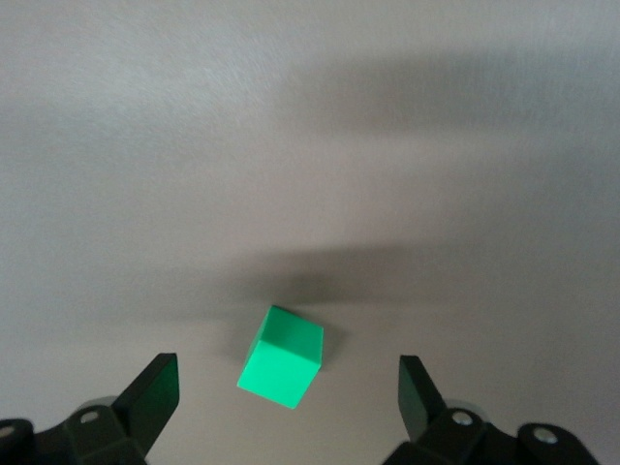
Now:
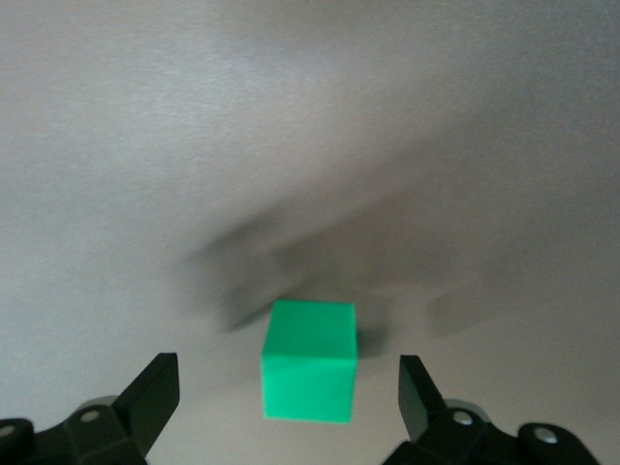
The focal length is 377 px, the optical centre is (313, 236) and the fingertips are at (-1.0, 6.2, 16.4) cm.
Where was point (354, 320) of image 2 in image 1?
[322, 337]
